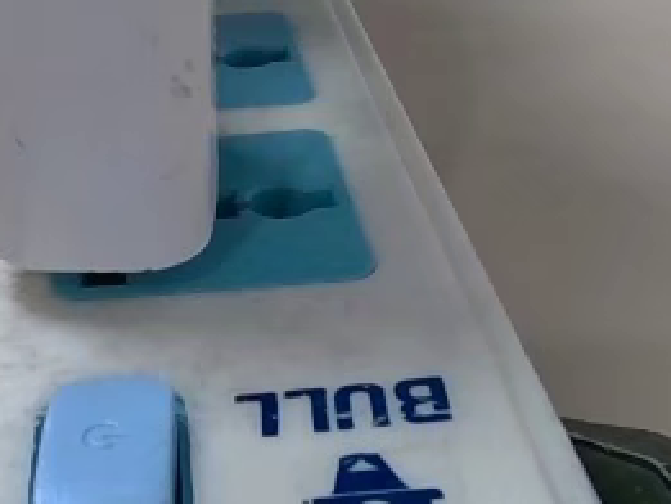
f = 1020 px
[request] What is the true 3D distance from the surface at column 325, row 173 to the power strip located at column 237, row 502?
1: 0.047 m 2: 0.067 m
[reply] 1
[request] How far from the camera would you say the power strip located at column 237, row 502 is?
1: 0.073 m 2: 0.044 m 3: 0.119 m
[reply] 1
[request] Who's farther from the camera here, the surface at column 345, row 500 or the surface at column 325, row 173?
1: the surface at column 325, row 173 2: the surface at column 345, row 500
[reply] 1
[request] Tell me the distance between the camera and the surface at column 158, row 9.
1: 0.043 m 2: 0.080 m
[reply] 2
